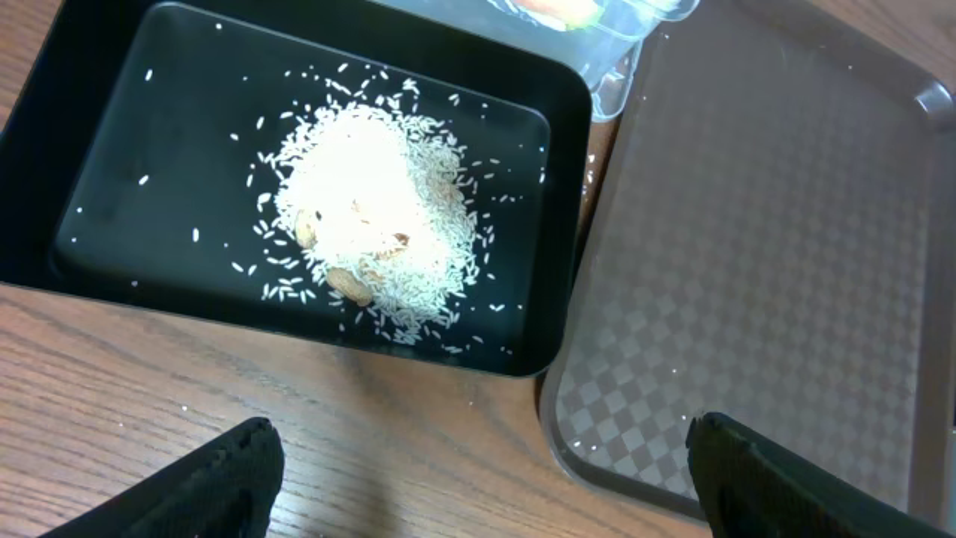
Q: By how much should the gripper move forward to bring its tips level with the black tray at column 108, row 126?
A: 192 mm
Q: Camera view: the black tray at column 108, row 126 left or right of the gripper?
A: left
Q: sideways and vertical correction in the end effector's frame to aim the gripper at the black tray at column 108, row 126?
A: left: 199 mm; up: 29 mm
